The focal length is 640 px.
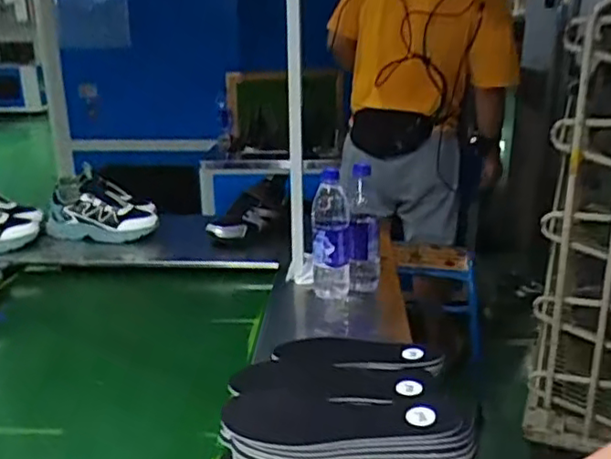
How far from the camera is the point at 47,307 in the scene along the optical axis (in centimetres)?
114.7

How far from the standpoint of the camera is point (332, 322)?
1.09 meters

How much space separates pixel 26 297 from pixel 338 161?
44.31 inches

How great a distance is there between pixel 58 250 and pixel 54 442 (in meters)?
0.66

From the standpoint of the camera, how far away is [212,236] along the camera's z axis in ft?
4.22

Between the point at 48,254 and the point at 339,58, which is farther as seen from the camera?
the point at 339,58

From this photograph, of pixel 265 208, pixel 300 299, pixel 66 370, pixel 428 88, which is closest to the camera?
pixel 66 370

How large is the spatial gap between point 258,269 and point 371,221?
25.8 cm

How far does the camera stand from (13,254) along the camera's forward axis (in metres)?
1.26

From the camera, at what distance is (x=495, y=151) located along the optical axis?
6.897 ft

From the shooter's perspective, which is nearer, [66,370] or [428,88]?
[66,370]

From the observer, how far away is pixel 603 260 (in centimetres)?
142.1

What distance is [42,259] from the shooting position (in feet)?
4.15

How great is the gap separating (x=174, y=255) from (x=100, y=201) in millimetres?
191

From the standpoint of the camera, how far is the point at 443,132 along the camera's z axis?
6.416 ft

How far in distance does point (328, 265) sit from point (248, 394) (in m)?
0.43

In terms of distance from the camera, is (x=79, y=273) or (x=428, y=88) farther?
(x=428, y=88)

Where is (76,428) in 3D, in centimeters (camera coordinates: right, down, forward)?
(-28.6, 24.7, 78.7)

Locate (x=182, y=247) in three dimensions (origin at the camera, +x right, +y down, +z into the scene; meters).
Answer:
(-0.252, 0.037, 1.301)

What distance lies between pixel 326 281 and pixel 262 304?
0.711ft

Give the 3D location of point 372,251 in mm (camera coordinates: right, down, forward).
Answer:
(117, 39, 1112)

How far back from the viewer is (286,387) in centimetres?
66.9

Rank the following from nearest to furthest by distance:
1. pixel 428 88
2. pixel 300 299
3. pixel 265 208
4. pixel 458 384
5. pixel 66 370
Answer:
1. pixel 66 370
2. pixel 300 299
3. pixel 265 208
4. pixel 428 88
5. pixel 458 384
